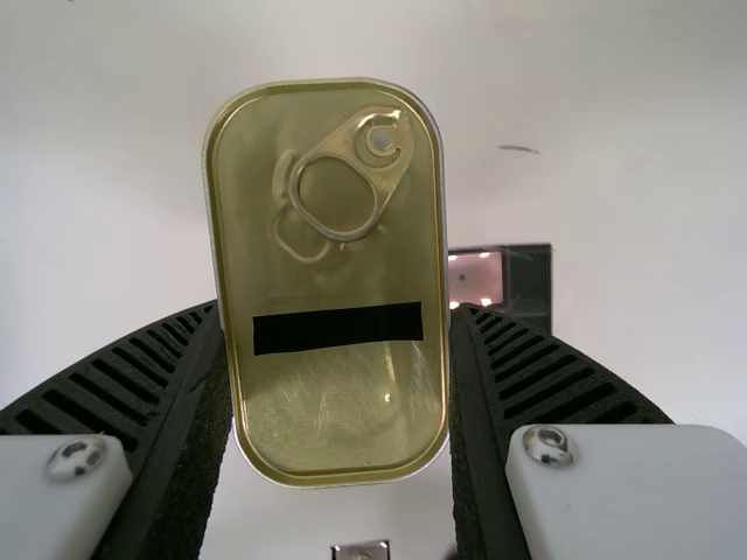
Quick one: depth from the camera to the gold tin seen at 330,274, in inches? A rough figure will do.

The camera is 4in from the gold tin seen at 330,274.

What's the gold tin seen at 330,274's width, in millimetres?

Somewhere near 57mm.

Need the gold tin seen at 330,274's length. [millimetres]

101mm or so.

